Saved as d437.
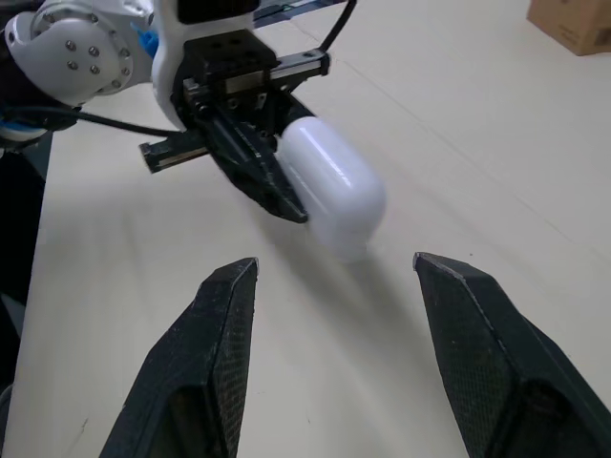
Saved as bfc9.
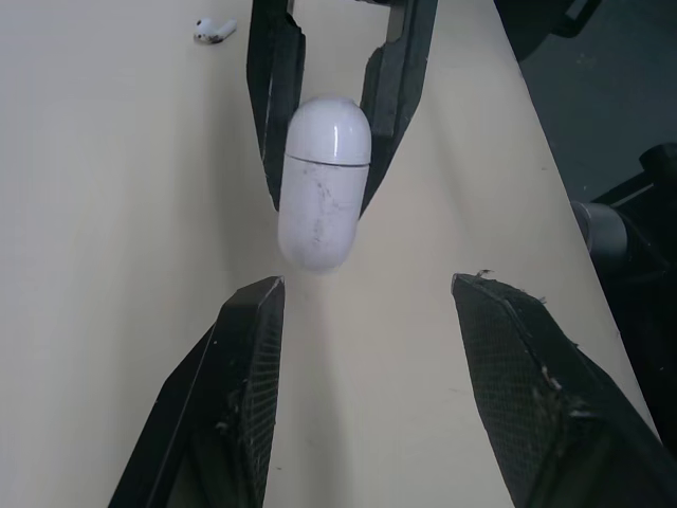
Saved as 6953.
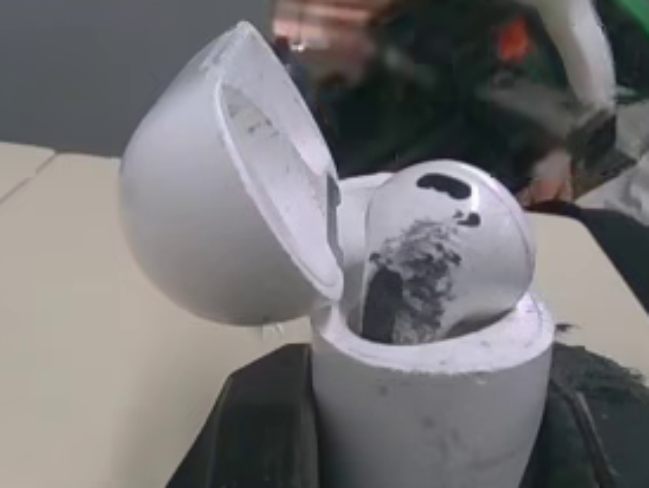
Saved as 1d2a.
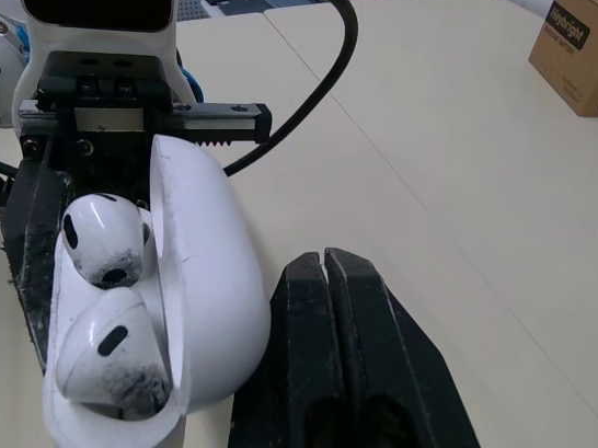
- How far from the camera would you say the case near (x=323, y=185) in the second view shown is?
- 9.6 cm
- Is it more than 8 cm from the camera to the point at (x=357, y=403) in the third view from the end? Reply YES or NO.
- YES
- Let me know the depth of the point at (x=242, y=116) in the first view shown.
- 19.4 cm
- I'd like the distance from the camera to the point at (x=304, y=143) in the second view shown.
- 9.5 cm
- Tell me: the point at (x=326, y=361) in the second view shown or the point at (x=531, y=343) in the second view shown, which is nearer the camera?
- the point at (x=531, y=343) in the second view shown
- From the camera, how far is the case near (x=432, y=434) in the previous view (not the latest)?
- 7.2 cm
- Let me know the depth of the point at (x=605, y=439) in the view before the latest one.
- 7.0 cm
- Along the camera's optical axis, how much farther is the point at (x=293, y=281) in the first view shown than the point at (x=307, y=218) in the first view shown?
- 13.5 cm
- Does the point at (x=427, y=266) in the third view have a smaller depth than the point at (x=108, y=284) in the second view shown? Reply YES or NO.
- YES
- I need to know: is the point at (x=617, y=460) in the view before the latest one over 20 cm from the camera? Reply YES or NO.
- NO
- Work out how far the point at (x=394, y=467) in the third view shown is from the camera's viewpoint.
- 7.4 cm
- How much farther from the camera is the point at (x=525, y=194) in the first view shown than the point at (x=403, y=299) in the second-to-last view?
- 24.0 cm
